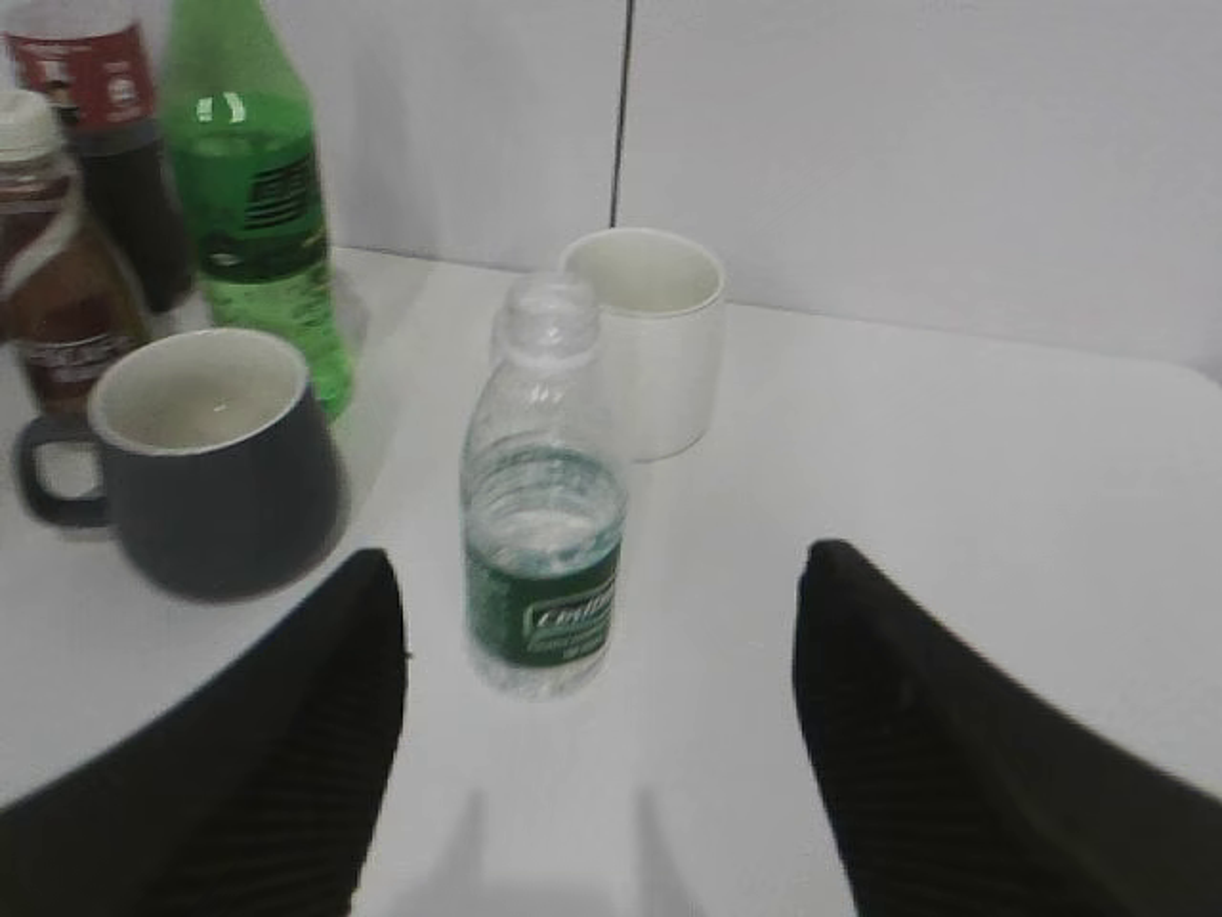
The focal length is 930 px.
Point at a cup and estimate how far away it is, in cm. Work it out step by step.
Location: (205, 425)
Edges: (44, 521), (327, 427)
Span in the image = sqrt((327 - 44)^2 + (521 - 427)^2) = 298 px
Physical span: about 12.0 cm
Distance = focal length * physical span / span in the image = 930 * 12.0 / 298 = 37.4 cm
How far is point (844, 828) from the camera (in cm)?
10.2
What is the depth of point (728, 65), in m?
0.49
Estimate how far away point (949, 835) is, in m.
0.08
